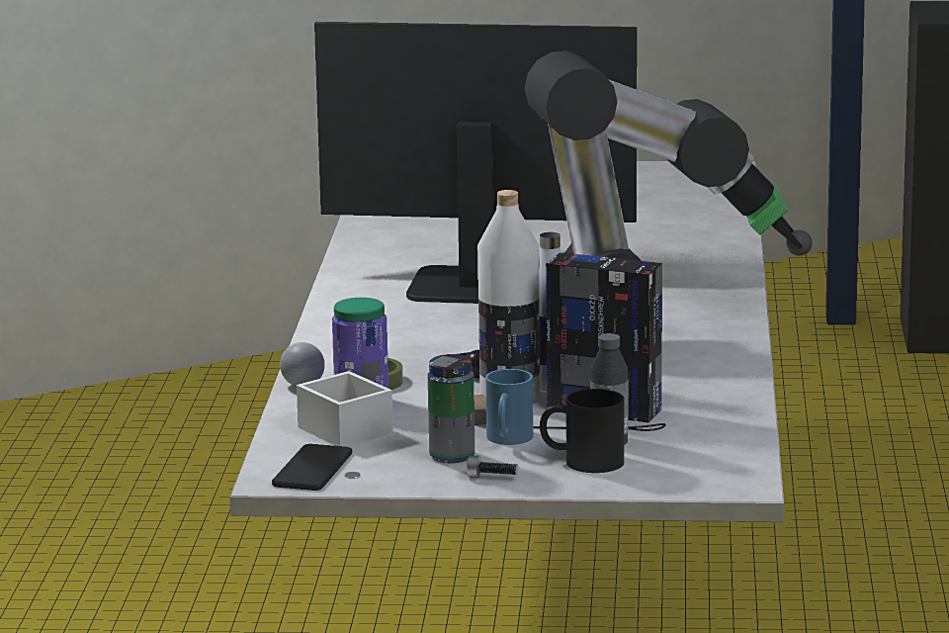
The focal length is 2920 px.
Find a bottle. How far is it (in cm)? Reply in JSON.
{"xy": [508, 294], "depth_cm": 417.7}
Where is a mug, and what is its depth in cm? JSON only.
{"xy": [591, 430], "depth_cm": 396.4}
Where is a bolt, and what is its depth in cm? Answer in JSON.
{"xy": [488, 467], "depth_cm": 396.1}
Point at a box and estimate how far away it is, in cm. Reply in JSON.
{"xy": [599, 310], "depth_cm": 413.9}
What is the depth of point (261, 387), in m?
6.806
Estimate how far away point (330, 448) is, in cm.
406.5
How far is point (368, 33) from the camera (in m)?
4.659
